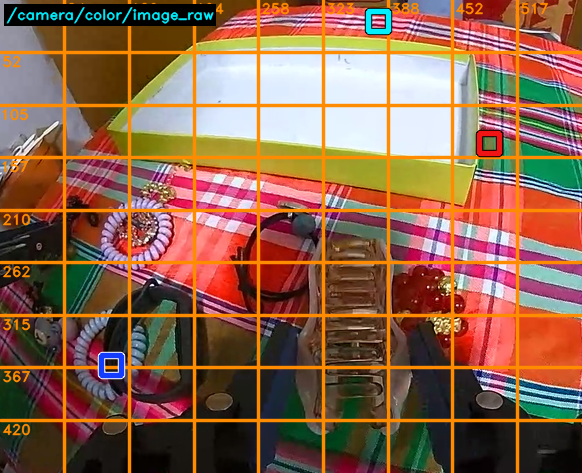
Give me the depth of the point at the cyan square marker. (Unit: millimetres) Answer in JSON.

{"answer_mm": 368}

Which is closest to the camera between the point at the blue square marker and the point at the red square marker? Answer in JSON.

{"answer": "point at the blue square marker"}

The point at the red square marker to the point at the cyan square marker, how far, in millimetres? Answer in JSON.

{"answer_mm": 245}

